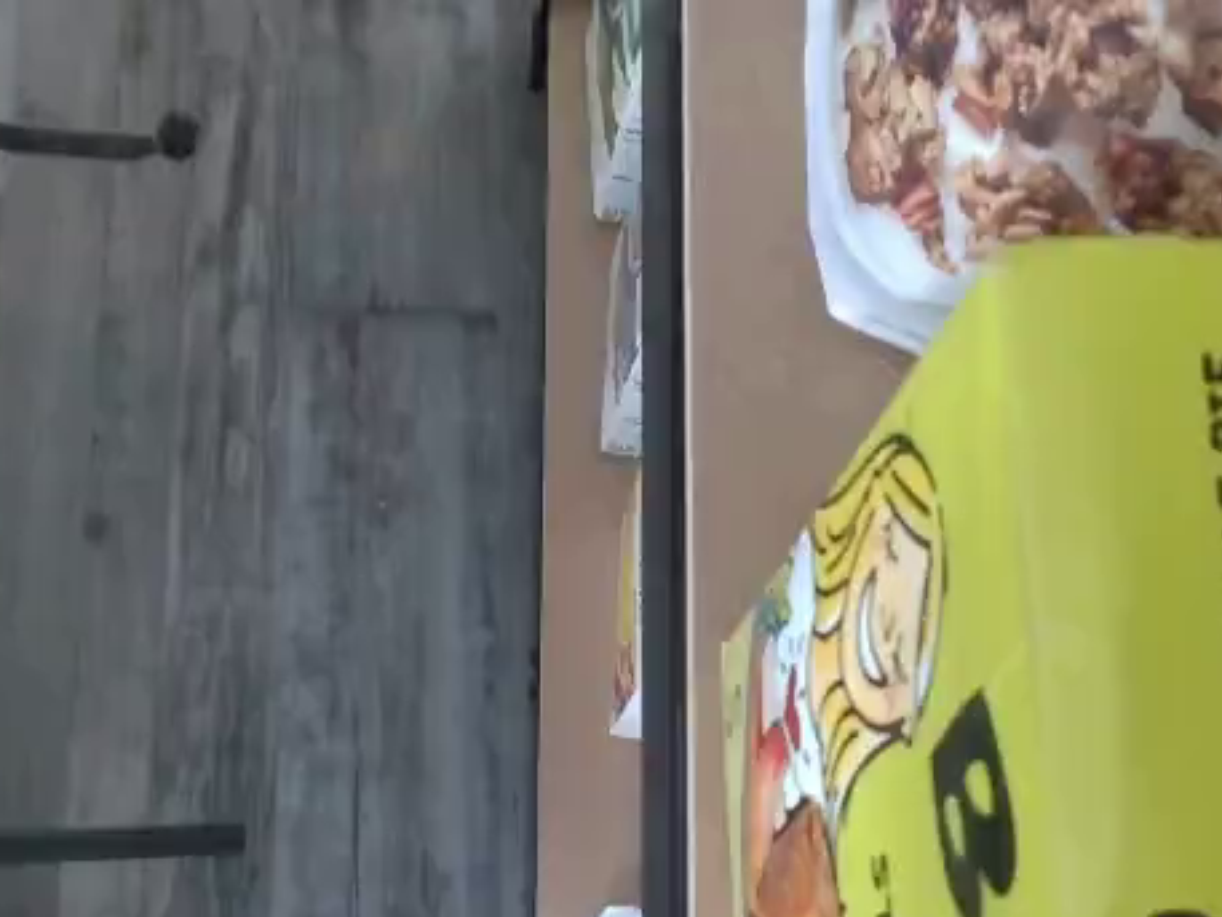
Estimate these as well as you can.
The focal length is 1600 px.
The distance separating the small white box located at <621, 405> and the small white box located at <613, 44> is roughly 20.7 cm.
